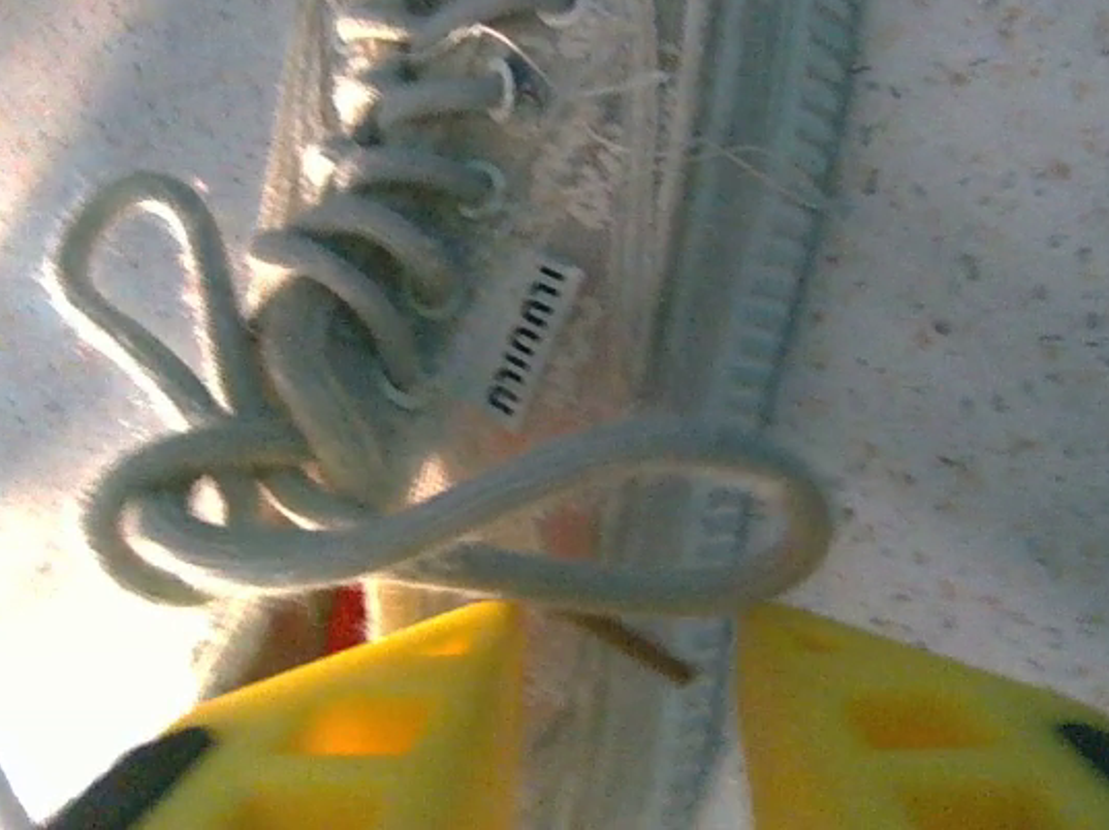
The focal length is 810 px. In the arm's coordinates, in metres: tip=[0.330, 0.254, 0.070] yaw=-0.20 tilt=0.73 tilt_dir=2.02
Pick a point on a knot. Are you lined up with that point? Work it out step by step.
Knot: at (265, 461)
Where the gripper would land if it went straight down: (644, 635)
Offset right in the image ≈ -0.038 m
Offset up in the image ≈ 0.021 m
Image right, in the arm's axes = (cos(yaw), sin(yaw)) = (cos(-0.20), sin(-0.20)) = (0.980, -0.199)
Image up, in the arm's axes = (-sin(yaw), cos(yaw)) = (0.199, 0.980)
Move = offset right × image right + offset up × image up = -0.038 × (0.980, -0.199) + 0.021 × (0.199, 0.980) = (-0.033, 0.028) m
Goal = tip + move = (0.330, 0.254) + (-0.033, 0.028) = (0.297, 0.282) m
Distance to move = √((-0.033)² + 0.028²) = 0.043 m
Lined up (within 0.02 m)? 0.043 ≥ 0.02, so no
